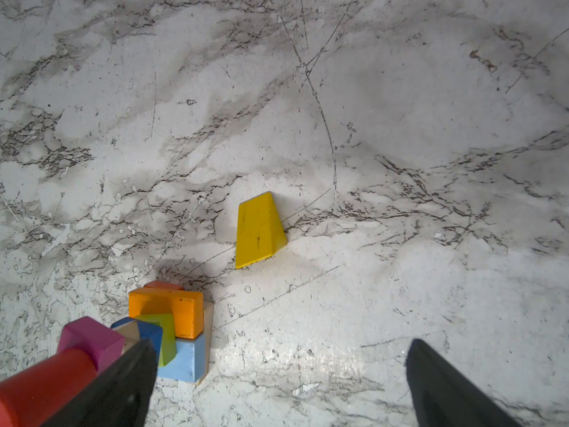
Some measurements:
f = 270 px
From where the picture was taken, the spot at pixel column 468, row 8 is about 17 centimeters away.
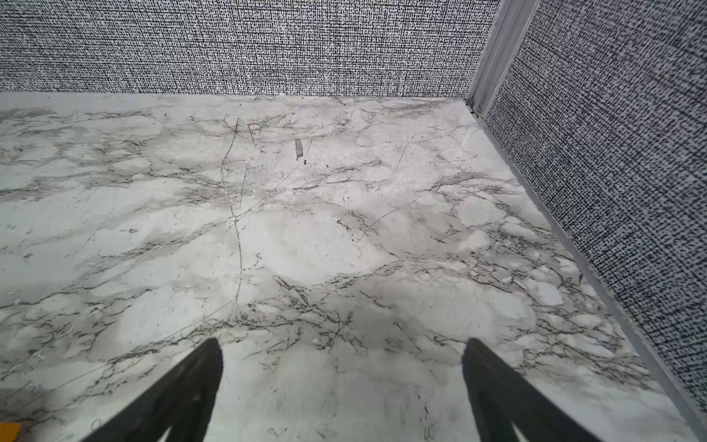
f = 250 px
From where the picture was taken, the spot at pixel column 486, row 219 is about 28 centimeters away.
